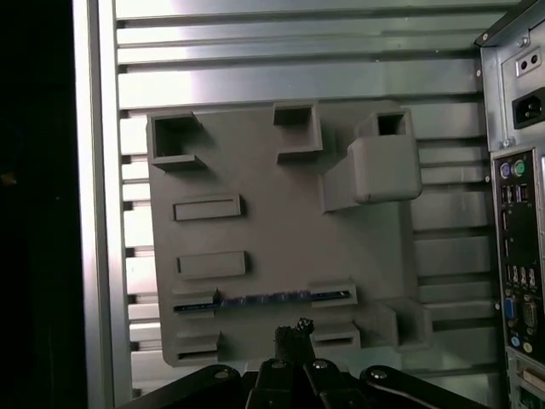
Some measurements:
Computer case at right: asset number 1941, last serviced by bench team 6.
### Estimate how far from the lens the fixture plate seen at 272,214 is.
about 282 mm

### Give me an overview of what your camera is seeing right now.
A grey fixture board with several raised holders and slots sits on a ribbed, silvery metal surface, and a thin dark blue strip spans two of the holders. On the right is part of a metal computer case with a panel of ports. Your black gripper comes in from the bottom edge, and the far left of the view is dark.

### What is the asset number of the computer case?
Asset number 1941

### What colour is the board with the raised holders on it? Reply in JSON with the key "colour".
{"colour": "grey"}

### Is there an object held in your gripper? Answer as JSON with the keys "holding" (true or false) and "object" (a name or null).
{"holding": false, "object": null}

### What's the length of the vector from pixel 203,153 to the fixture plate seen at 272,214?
about 77 mm

